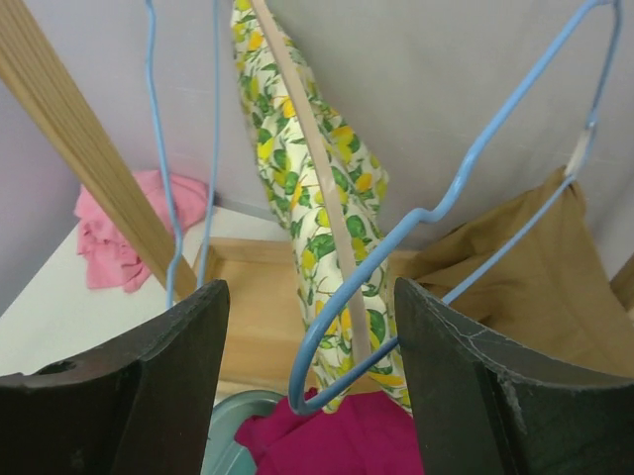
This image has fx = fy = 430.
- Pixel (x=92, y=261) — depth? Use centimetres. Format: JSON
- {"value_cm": 73.2}
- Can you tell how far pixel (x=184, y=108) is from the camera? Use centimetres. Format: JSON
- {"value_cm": 64.6}
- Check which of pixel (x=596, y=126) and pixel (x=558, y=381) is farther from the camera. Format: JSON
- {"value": "pixel (x=596, y=126)"}
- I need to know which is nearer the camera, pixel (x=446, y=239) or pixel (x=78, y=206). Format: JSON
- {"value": "pixel (x=446, y=239)"}
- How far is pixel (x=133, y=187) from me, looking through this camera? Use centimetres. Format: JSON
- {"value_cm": 44.6}
